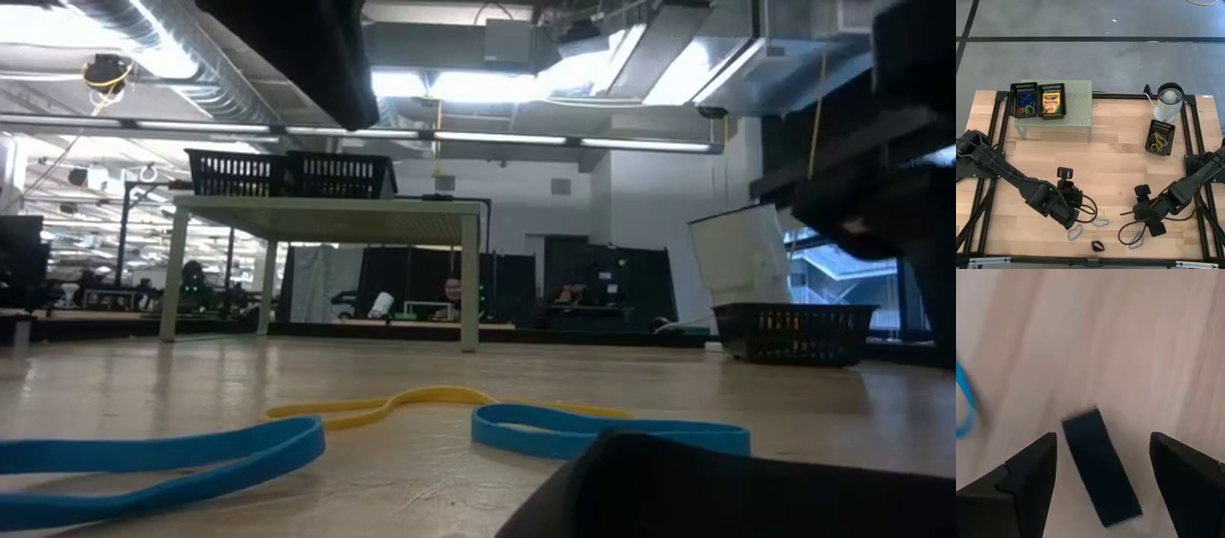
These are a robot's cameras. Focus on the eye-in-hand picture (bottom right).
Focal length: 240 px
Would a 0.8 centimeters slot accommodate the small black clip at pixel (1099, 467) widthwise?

no

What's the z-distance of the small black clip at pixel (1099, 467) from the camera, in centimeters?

approximately 11.2 centimeters

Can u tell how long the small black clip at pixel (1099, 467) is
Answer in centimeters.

approximately 5.3 centimeters

